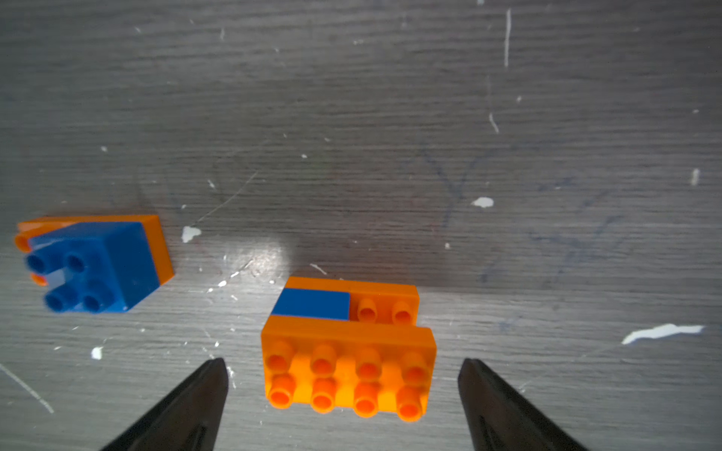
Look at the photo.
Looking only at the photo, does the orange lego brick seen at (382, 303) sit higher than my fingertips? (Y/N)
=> Y.
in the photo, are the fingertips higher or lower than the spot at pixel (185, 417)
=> The fingertips are higher in the photo.
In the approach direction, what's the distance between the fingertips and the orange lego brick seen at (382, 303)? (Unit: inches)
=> The gripper's remaining advance to be level with the orange lego brick seen at (382, 303) is 0.8 in.
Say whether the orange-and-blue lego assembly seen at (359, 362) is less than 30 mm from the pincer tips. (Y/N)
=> Y.
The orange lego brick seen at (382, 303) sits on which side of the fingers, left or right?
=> To bring the tool in line with the orange lego brick seen at (382, 303), nudge it right.
